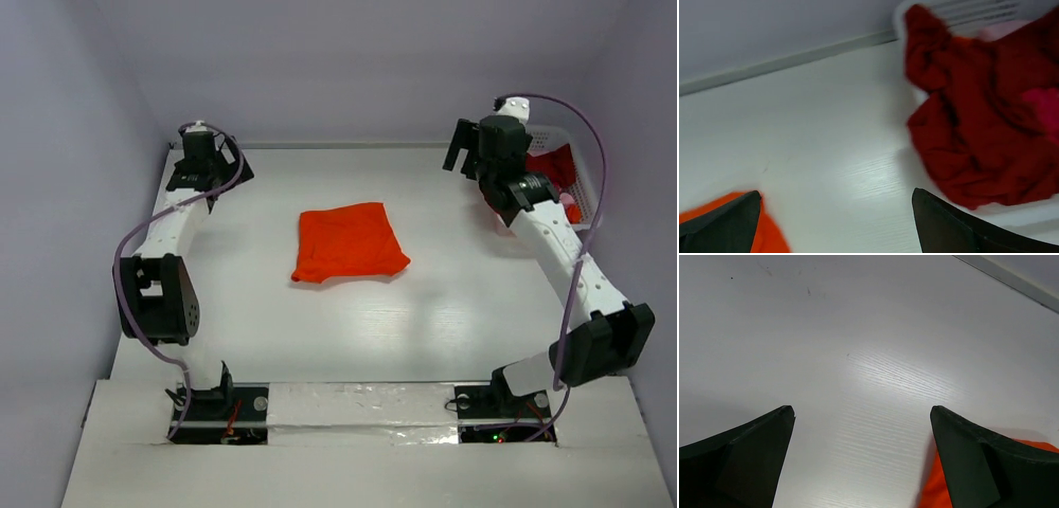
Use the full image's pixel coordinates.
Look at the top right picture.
What is the projected distance from the fingertips to the dark red t-shirt at (978, 133) along the approach direction? Approx. 0.158 m.
Lateral offset direction of the dark red t-shirt at (978, 133) relative to the TCP: left or right? Right.
